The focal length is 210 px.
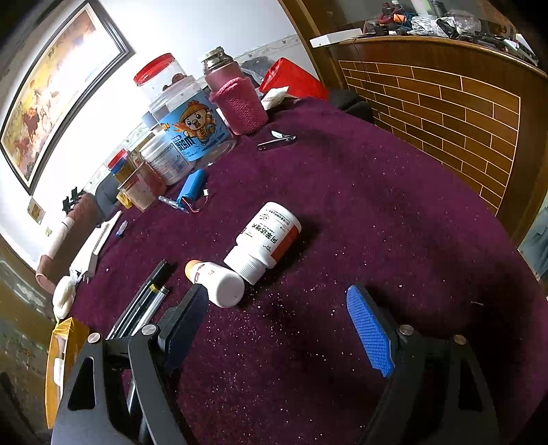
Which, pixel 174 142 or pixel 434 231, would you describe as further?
pixel 174 142

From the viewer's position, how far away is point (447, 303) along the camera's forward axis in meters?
0.09

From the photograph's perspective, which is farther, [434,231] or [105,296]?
[105,296]

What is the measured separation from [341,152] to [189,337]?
211 millimetres

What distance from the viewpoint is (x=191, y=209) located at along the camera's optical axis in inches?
11.01

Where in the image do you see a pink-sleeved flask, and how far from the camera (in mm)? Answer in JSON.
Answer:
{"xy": [236, 99], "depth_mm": 318}

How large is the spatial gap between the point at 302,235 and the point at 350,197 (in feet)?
0.17

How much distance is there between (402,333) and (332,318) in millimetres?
55

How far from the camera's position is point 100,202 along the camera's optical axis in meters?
1.28

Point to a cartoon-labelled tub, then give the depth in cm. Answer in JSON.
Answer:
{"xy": [192, 130], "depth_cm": 30.6}

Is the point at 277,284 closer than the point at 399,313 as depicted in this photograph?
No

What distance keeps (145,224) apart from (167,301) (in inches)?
8.93

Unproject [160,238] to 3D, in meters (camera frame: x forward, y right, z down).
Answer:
(0.282, -0.173, 0.011)

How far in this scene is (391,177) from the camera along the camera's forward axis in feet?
0.51

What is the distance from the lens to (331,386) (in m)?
0.09

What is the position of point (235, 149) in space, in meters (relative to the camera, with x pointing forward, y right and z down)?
(0.343, -0.070, -0.142)

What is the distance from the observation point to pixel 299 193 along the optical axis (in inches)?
7.99

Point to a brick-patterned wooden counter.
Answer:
[445, 103]

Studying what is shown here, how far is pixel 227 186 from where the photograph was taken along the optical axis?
27.9 cm

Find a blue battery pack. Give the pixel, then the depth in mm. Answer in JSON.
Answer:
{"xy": [192, 188], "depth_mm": 294}

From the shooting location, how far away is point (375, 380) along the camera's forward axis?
0.271 feet
